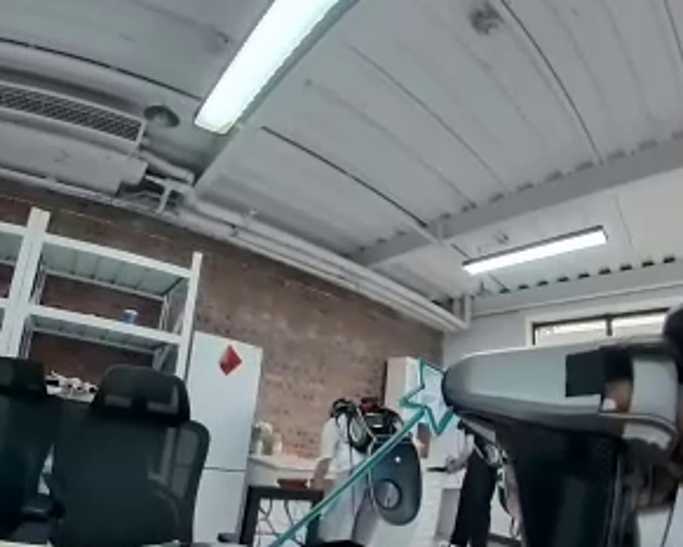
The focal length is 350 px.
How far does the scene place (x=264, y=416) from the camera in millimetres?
2847

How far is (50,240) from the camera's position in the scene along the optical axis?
59.27 inches

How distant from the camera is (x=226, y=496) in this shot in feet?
5.988

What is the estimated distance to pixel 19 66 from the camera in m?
1.480

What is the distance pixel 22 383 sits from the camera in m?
0.932

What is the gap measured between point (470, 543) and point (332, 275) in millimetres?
2949

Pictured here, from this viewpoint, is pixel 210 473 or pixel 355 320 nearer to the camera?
pixel 210 473

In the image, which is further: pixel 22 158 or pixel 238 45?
pixel 22 158

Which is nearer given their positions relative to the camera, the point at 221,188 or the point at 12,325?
the point at 12,325

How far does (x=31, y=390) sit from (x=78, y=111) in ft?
5.571

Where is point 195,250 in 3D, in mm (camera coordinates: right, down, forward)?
(-1152, -233, 2800)

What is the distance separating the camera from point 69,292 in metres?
1.917

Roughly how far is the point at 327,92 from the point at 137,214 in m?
1.615

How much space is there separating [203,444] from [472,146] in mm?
2477

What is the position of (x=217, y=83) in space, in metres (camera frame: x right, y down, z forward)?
(-0.500, -0.916, 1.593)

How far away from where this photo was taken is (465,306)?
190.02 inches

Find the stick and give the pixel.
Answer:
(362, 473)

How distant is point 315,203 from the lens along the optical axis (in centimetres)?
318.8
